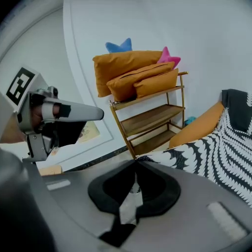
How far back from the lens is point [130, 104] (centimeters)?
It's about 46.5 cm away.
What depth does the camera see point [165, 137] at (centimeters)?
I'd estimate 89.9 cm.
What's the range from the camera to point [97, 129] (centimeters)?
That's 84.7 cm.
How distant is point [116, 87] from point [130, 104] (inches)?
Around 5.4 in.
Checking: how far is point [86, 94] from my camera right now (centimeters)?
Roughly 67.0 cm from the viewpoint.
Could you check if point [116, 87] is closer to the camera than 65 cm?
Yes.
